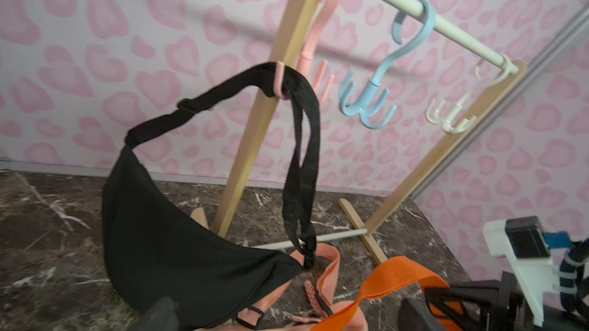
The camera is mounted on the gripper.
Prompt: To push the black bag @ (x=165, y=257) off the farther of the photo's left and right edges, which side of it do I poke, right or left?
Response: left

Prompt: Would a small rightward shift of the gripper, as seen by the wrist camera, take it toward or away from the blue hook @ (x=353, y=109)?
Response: toward

